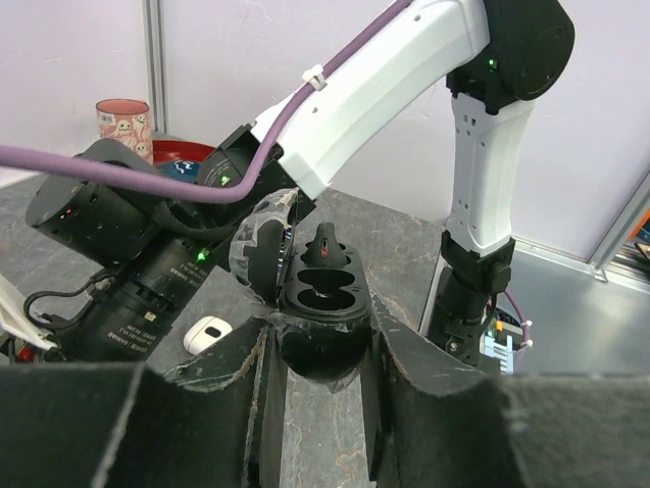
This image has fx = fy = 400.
Work out whether the white bud @ (207, 330) or the open case @ (305, 306) is the more distant one. Use a full sentence.
Depth comparison of the white bud @ (207, 330) and the open case @ (305, 306): the farther is the white bud.
Is point (178, 207) more distant from the camera than 60 cm? True or false?
False.
How far does the camera sit from point (282, 164)? Tell me briefly.
Point (282, 164) has a depth from the camera of 26.9 cm.
How far is point (490, 327) from me, looking through this camera? Use a full sentence.
Relative to the camera, point (490, 327) sits at a depth of 57.9 cm.
How far from the camera would you say point (382, 146) is? Tell me briefly.
The distance from the camera to point (382, 146) is 81.6 cm.
